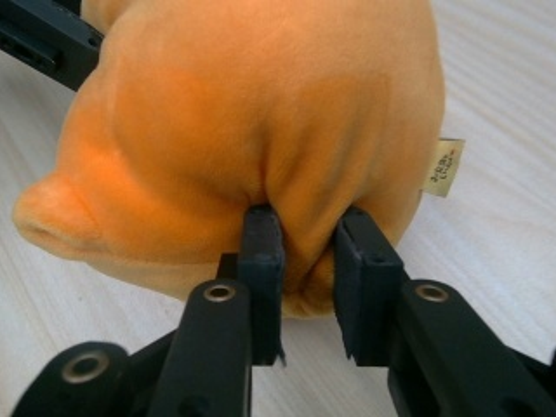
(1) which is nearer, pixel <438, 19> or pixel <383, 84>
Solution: pixel <383, 84>
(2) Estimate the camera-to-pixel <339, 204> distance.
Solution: 87 mm
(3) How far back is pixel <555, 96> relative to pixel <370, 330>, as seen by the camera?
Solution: 110 mm
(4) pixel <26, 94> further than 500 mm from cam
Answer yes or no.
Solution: no
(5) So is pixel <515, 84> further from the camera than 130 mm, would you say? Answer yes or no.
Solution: yes
